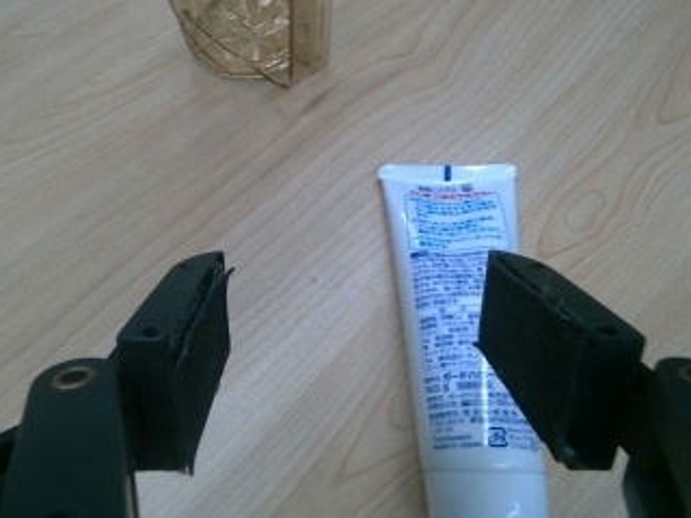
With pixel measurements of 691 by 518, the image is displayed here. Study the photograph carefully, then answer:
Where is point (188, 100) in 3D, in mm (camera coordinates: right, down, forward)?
(-83, -84, 241)

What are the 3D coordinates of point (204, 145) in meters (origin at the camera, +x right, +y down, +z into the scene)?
(-0.072, -0.057, 0.231)

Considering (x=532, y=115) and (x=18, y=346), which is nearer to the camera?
(x=18, y=346)

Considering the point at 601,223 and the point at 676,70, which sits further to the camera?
the point at 676,70

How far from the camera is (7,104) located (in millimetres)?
238

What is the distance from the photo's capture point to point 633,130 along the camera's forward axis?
0.239m

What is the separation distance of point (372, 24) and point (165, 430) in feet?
0.820

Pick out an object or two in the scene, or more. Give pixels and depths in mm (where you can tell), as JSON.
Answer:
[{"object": "amber cut-glass tumbler", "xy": [249, 39]}, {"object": "white toothpaste tube", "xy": [463, 324], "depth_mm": 171}]

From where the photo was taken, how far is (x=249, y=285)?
20.5 cm

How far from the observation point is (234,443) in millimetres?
182

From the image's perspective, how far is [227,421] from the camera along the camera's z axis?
0.606 feet

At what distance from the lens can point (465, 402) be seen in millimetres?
158

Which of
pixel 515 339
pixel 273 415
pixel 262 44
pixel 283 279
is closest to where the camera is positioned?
pixel 515 339

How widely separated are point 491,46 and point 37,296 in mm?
259

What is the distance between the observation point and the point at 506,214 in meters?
0.206

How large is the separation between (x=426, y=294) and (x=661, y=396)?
0.379 ft

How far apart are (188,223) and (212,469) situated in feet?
0.354

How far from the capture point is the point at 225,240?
0.213 metres
